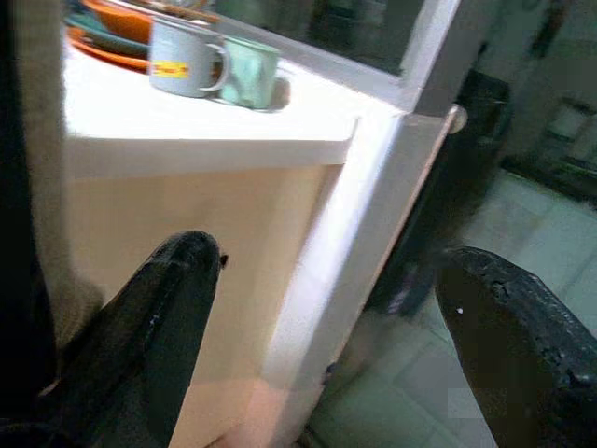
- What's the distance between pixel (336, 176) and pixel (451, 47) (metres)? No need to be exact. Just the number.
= 0.21
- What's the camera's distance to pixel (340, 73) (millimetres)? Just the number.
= 545
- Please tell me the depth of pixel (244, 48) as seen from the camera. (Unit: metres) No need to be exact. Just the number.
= 0.46
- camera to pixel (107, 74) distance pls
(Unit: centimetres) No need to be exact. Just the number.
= 43
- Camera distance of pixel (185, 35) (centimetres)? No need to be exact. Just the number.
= 43
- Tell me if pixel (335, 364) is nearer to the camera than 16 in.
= no
